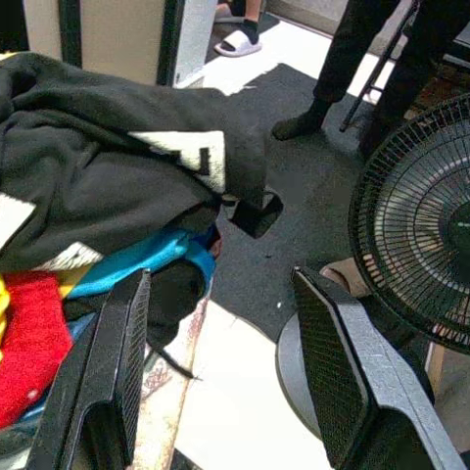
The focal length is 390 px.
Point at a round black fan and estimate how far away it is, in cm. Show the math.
Pixel: (419, 212)
Edges: (420, 116), (420, 330)
Size in the image = 330 - 116 = 214 px
Physical size: about 30.6 cm
Depth = focal length * physical size / size in the image = 390 * 30.6 / 214 = 55.8 cm
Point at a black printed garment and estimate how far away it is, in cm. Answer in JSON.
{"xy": [34, 162], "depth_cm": 23.1}
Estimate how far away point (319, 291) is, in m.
0.096
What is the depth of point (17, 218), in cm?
22.5
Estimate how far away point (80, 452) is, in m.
0.063
